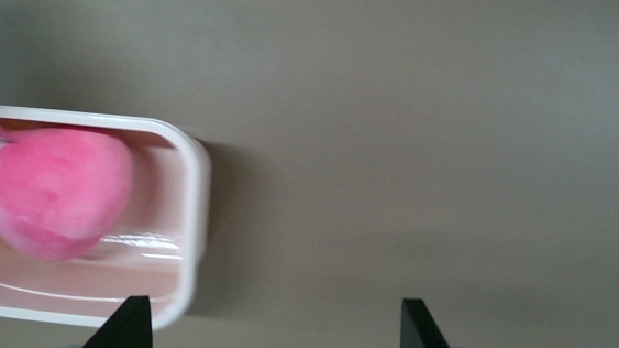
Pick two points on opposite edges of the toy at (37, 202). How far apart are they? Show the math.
Actual size ~ 14.6 cm
Endpoints: (31, 254), (46, 128)
Size in the image = sqrt((46 - 31)**2 + (254 - 128)**2) = 127 px
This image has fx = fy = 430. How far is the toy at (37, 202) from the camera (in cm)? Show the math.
Distance from the camera = focal length * actual size / size in the image = 430 * 14.6 / 127 = 49.4 cm
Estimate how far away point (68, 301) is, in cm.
53.8
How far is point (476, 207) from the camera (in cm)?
58.6
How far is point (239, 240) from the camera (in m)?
0.60
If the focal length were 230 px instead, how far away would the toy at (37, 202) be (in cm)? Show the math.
Distance from the camera = focal length * actual size / size in the image = 230 * 14.6 / 127 = 26.4 cm
